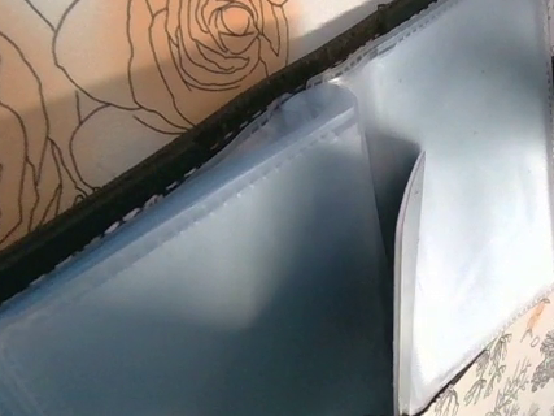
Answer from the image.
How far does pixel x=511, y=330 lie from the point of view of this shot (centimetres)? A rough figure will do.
19
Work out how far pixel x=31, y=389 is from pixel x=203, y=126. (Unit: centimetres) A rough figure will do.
4
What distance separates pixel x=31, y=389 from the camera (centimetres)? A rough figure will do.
7
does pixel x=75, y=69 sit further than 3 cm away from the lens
Yes
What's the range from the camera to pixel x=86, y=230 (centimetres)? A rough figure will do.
7
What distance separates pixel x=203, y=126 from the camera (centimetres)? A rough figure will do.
8
